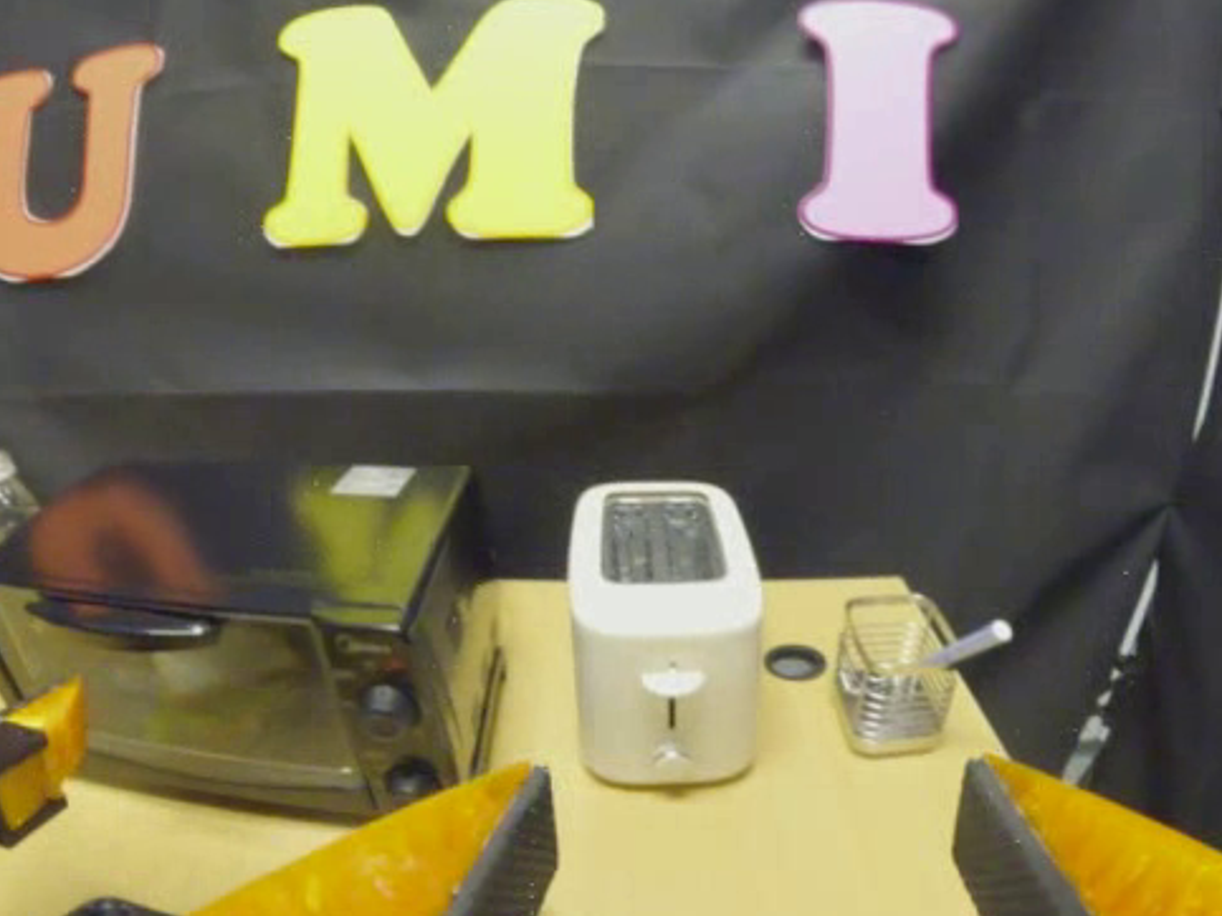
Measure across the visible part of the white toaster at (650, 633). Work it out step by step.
Physical size ≈ 12.0 cm
Edges: (575, 633), (760, 633)
Size in the image = 760 - 575 = 185 px
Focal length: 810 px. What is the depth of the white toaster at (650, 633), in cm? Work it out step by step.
Distance from the camera = focal length × physical size / size in the image = 810 × 12.0 / 185 = 52.5 cm
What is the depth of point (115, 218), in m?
0.66
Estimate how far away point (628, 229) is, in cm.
77.6
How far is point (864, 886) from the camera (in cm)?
46.3
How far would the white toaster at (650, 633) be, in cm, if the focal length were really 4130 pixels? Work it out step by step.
Distance from the camera = focal length × physical size / size in the image = 4130 × 12.0 / 185 = 267.9 cm
